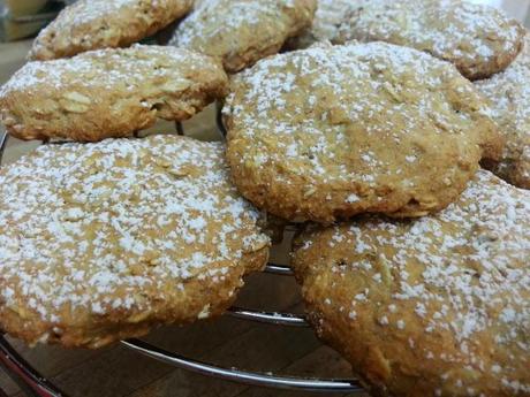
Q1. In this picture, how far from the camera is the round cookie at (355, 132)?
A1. 21.7 cm

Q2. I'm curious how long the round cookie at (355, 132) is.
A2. 7.3 cm

